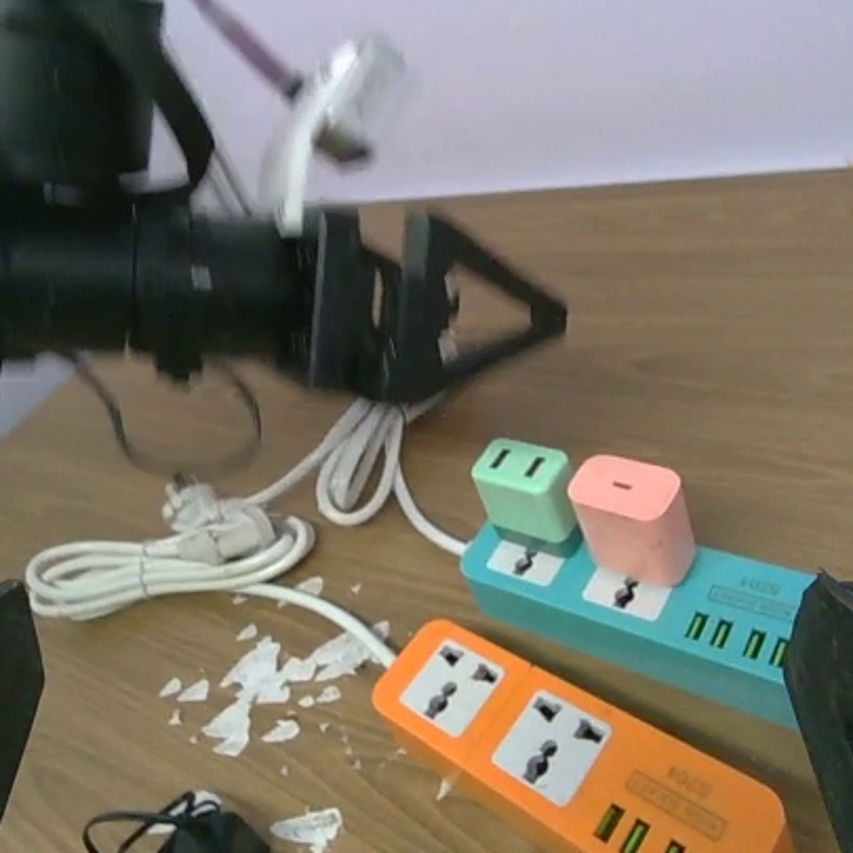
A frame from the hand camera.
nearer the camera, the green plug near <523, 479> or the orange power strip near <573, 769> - The orange power strip.
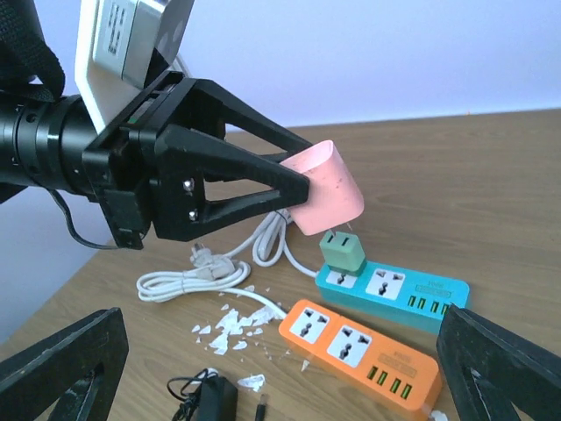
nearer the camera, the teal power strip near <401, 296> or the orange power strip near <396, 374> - The orange power strip.
